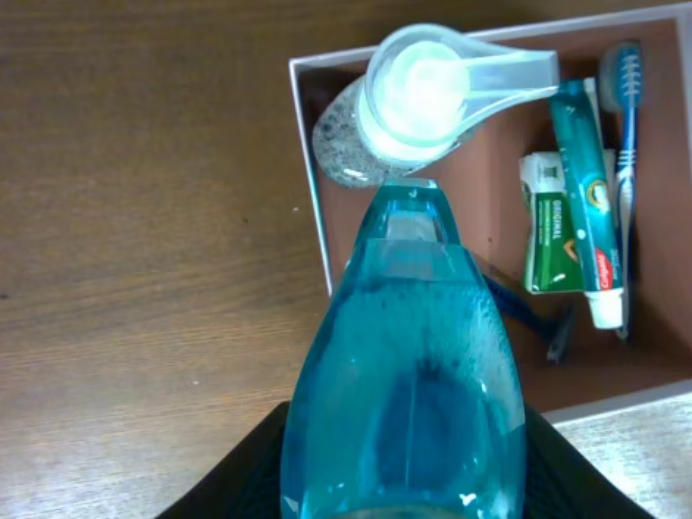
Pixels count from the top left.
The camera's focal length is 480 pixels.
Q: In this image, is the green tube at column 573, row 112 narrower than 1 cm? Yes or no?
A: No.
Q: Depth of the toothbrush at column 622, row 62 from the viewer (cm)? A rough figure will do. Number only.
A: 26
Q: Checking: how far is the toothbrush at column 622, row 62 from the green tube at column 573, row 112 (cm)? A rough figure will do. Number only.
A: 4
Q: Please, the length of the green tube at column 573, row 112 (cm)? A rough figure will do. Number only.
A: 14
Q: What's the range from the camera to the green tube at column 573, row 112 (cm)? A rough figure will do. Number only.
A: 27
